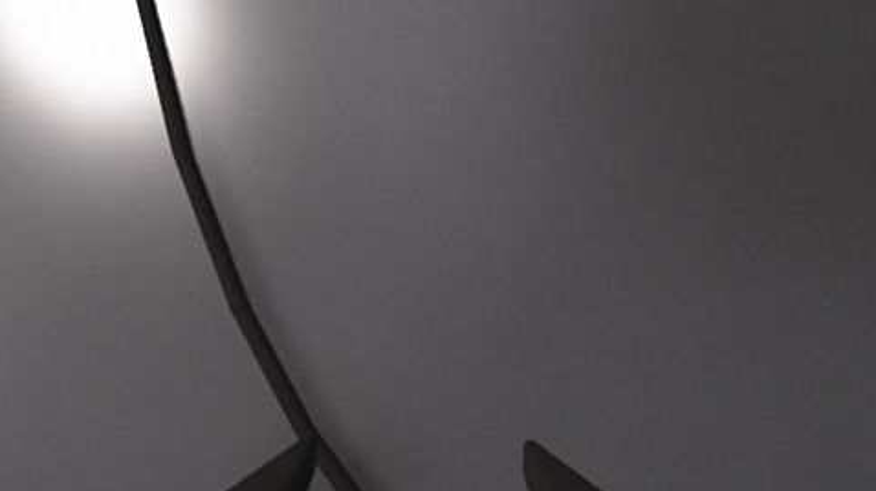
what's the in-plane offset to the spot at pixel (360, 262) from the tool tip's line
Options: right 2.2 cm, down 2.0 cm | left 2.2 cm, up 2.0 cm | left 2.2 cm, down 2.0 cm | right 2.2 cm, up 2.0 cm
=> left 2.2 cm, up 2.0 cm
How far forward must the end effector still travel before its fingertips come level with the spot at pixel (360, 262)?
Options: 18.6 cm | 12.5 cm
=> 12.5 cm
